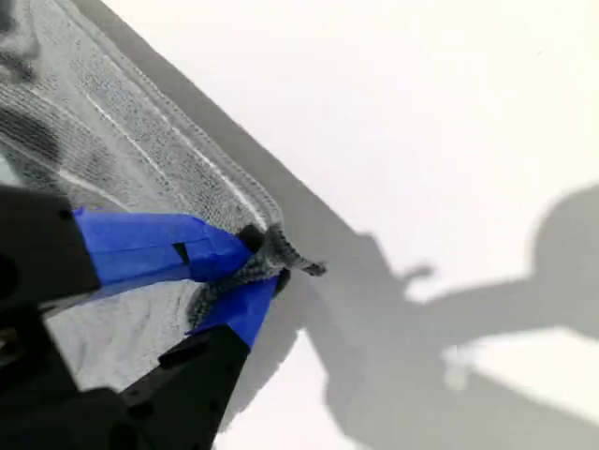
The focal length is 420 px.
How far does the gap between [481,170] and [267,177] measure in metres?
0.081

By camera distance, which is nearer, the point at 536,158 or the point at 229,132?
the point at 536,158

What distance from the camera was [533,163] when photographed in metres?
0.131

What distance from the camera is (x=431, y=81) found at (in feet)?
0.451

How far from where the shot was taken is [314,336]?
0.184m

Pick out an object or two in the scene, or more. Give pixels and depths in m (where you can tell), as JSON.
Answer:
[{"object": "towel", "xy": [141, 159]}, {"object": "table", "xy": [421, 94], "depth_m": 0.140}]

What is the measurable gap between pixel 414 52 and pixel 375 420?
146mm

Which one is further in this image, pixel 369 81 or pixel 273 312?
pixel 273 312

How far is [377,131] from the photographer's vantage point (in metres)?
0.150

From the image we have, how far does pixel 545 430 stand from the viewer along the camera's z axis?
0.152 metres

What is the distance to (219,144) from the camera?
0.180m

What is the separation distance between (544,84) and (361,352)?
0.383ft

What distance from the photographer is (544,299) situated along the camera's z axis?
141mm

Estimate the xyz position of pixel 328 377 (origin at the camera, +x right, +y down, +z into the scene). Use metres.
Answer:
(0.011, 0.067, 0.186)

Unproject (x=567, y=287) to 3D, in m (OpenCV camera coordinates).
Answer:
(0.085, 0.020, 0.137)

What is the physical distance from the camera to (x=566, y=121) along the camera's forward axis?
0.125m

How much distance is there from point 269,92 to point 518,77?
8.6cm

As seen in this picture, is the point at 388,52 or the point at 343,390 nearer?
the point at 388,52
